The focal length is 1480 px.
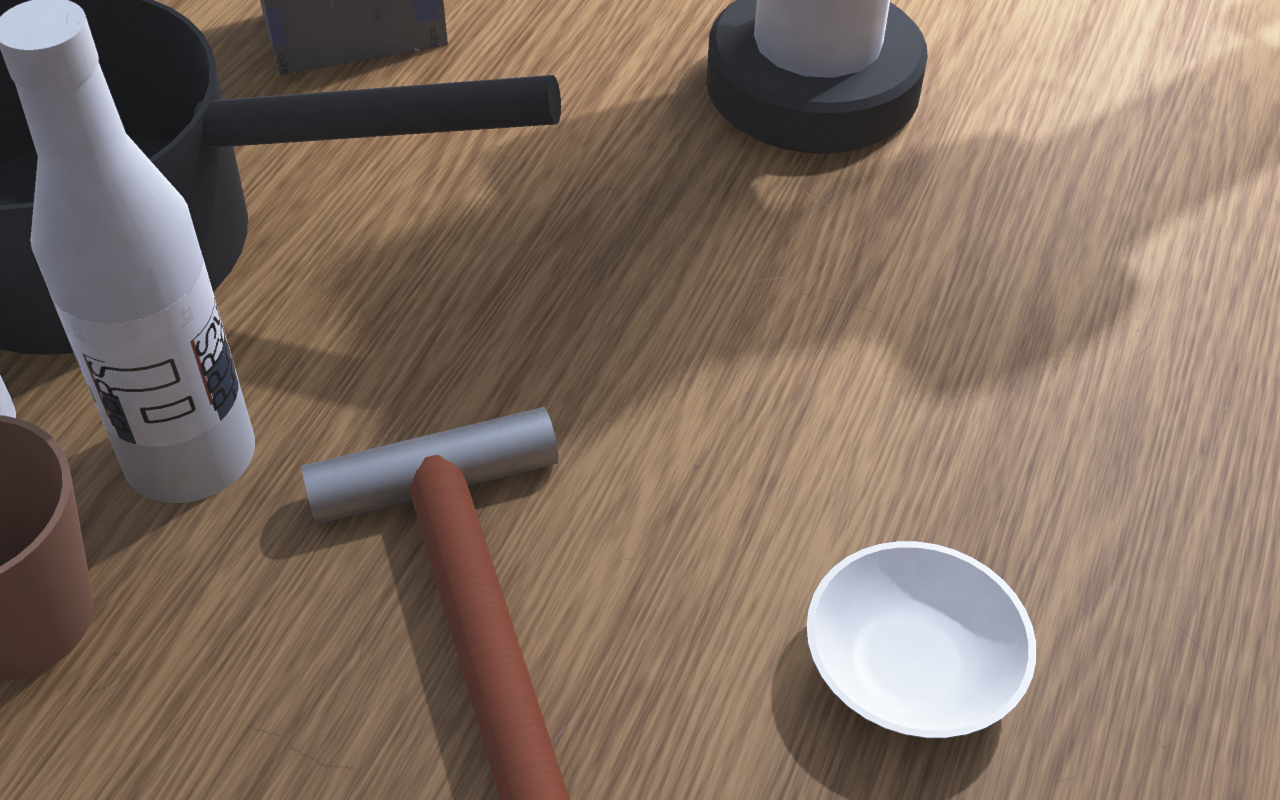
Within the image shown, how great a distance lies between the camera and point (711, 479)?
670 mm

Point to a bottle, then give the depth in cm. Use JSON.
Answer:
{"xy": [124, 269], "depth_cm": 55.4}

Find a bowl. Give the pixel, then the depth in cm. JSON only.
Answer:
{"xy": [921, 639], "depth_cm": 61.1}

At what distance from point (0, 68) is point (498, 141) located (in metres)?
0.262

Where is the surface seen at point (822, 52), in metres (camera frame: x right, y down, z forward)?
(0.098, -0.188, 0.798)

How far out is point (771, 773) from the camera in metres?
0.575

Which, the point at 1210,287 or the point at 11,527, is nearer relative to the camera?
the point at 11,527

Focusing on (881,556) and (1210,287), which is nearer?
(881,556)

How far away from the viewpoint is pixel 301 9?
0.834 metres

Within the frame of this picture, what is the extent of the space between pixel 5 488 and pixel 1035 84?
598 mm

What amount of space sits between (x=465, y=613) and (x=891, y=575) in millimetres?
178

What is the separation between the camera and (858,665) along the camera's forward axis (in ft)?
1.978

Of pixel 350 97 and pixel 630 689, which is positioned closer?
pixel 630 689

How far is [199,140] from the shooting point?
690 millimetres

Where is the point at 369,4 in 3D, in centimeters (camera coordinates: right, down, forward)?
(-15.5, -22.6, 84.6)

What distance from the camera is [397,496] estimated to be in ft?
2.114

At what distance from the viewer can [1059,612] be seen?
625 mm

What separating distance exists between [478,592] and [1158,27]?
22.71 inches

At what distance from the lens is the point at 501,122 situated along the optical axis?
0.666m
